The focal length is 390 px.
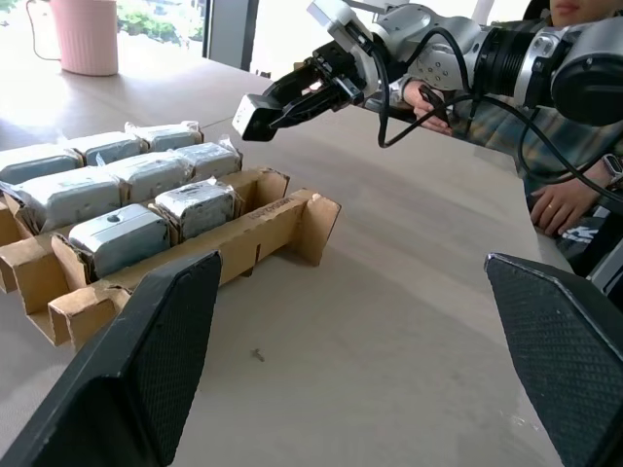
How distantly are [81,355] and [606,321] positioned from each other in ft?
0.285

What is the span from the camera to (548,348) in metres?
0.075

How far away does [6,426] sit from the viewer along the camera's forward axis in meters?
0.141

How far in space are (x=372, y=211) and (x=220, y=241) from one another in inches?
7.24

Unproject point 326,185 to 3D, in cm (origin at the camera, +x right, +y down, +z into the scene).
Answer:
(1.4, -5.1, 38.3)

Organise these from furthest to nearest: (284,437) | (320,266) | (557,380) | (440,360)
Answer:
(320,266), (440,360), (284,437), (557,380)

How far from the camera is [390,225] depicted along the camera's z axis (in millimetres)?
350

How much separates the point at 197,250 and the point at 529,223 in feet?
1.241

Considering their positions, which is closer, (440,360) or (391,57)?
(440,360)

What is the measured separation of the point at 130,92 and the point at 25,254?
0.382 metres

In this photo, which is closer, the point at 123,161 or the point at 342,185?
the point at 123,161

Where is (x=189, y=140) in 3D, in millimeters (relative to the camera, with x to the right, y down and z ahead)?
(-99, -77, 306)

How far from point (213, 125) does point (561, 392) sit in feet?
1.483

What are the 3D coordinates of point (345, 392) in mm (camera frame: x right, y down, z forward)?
(16, 77, 189)

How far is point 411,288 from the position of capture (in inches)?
10.84

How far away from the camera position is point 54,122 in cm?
37.0

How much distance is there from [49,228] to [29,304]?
3.9 centimetres

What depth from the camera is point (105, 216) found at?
19.2 centimetres

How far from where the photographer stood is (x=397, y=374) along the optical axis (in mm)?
207

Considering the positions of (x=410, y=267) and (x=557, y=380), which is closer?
(x=557, y=380)

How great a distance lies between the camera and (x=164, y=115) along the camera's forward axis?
452 mm

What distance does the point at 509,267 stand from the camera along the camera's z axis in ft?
0.286

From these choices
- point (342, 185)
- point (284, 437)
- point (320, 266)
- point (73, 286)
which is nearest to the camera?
point (284, 437)
